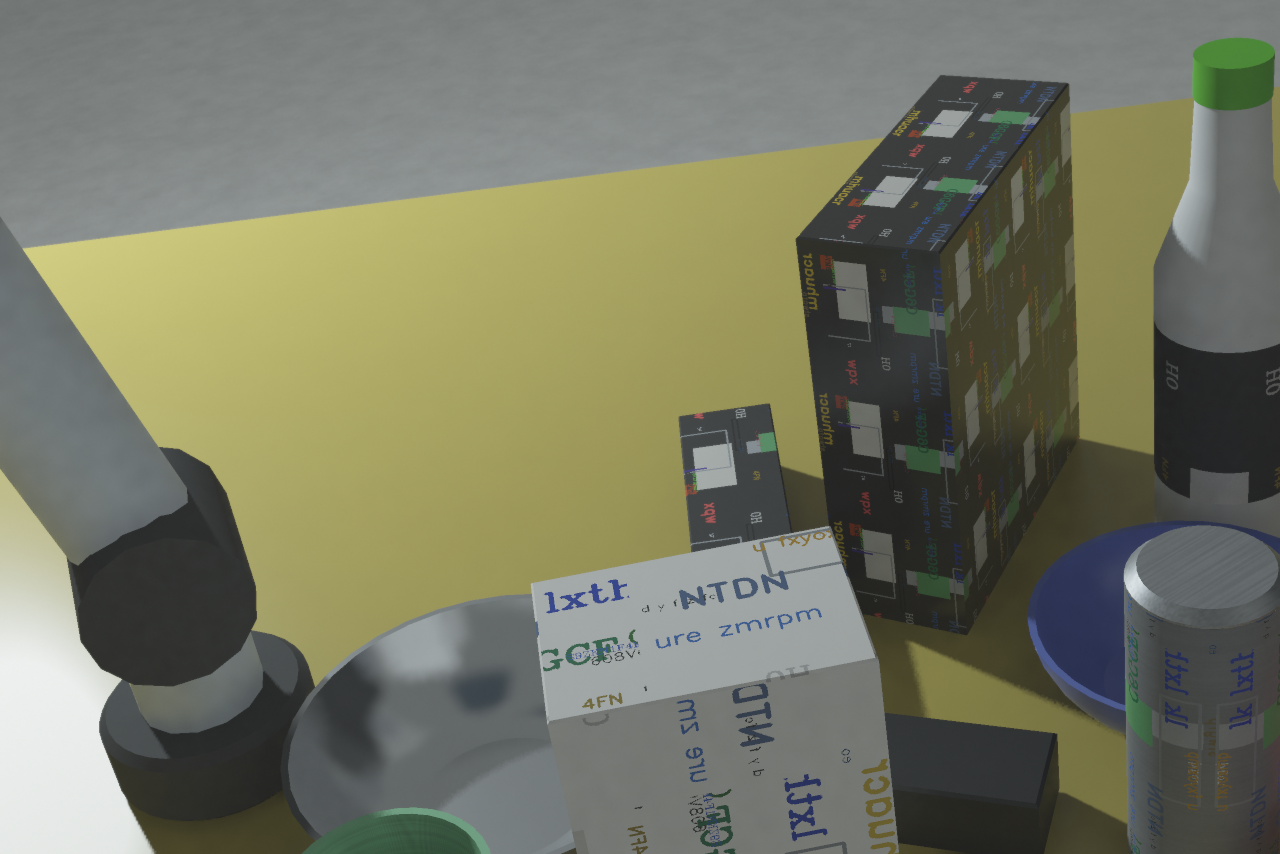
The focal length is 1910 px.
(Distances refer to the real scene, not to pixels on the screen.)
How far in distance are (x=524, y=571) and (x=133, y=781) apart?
8.30 inches

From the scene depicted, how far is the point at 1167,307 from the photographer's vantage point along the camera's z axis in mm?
777

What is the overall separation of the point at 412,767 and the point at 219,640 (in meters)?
0.099

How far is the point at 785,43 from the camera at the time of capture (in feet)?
11.325

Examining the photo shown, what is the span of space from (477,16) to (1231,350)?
3195 millimetres

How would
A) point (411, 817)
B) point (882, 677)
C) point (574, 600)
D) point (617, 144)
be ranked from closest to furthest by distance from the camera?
point (574, 600) < point (411, 817) < point (882, 677) < point (617, 144)

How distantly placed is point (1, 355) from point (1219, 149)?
464 mm

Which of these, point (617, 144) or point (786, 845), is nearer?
point (786, 845)

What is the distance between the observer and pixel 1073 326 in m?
0.897

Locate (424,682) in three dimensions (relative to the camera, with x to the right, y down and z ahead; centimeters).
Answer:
(-9.2, 10.9, 81.5)

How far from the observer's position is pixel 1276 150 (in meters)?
1.159

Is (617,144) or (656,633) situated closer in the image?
(656,633)

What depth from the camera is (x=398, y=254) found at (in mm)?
1218

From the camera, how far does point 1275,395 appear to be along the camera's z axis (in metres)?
0.781

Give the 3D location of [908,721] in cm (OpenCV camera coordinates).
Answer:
(10.4, 11.4, 73.9)

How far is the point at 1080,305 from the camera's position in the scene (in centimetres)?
104.1

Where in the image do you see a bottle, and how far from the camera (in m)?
(1222, 305), 0.757 m

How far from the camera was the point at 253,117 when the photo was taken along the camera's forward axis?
3.533 metres
